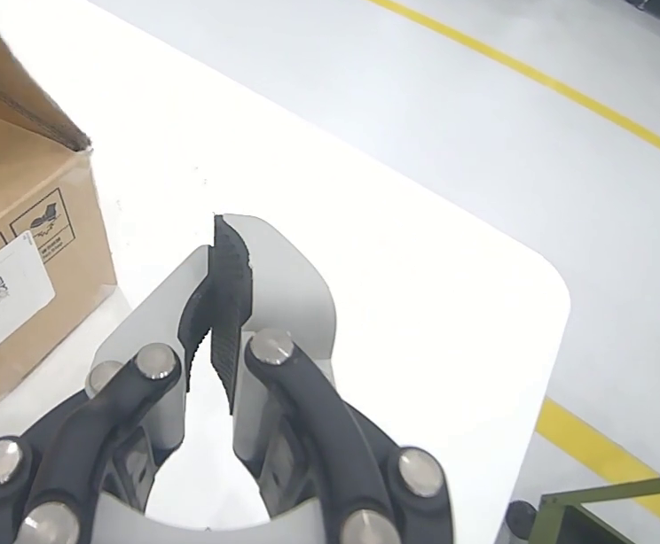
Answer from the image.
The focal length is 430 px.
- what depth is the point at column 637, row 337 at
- Somewhere near 1374 millimeters.
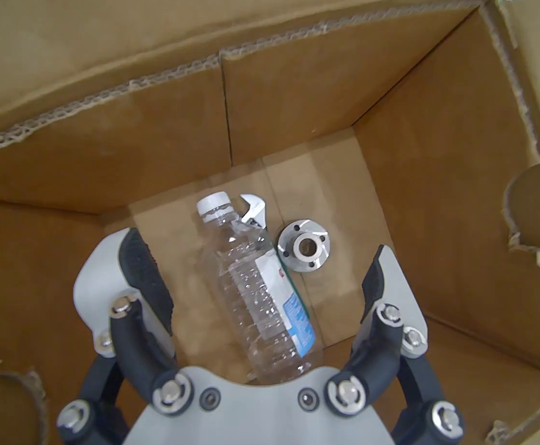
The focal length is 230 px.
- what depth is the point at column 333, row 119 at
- Somewhere near 224 millimeters.
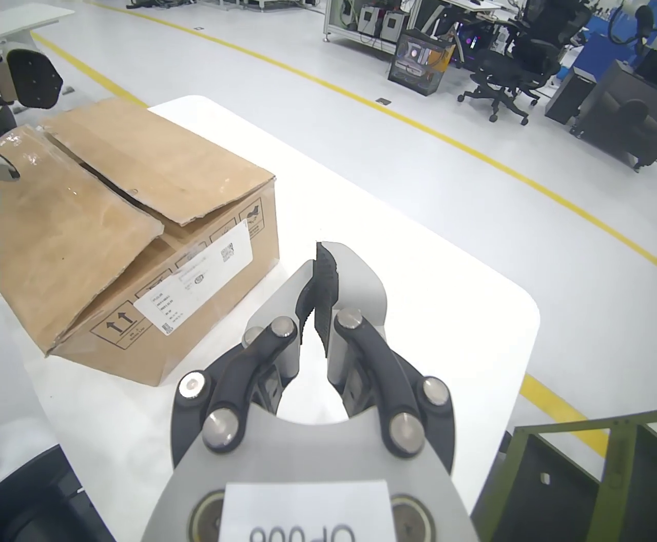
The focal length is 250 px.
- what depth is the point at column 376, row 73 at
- Somewhere near 2446 millimeters.
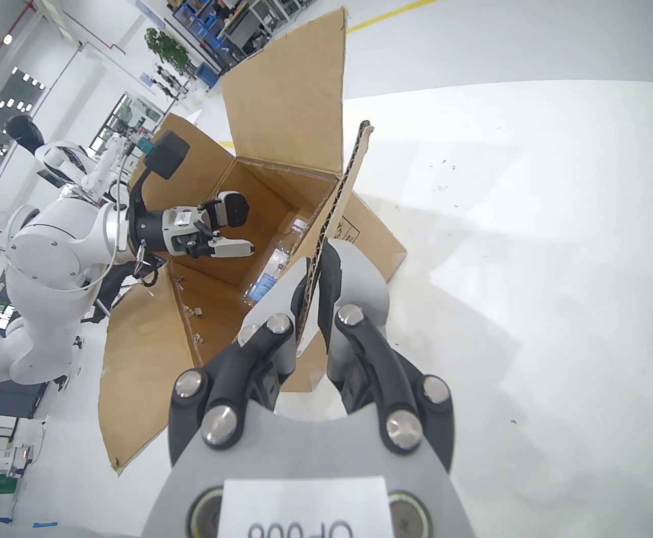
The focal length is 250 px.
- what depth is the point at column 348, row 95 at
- Somewhere near 1802 millimeters.
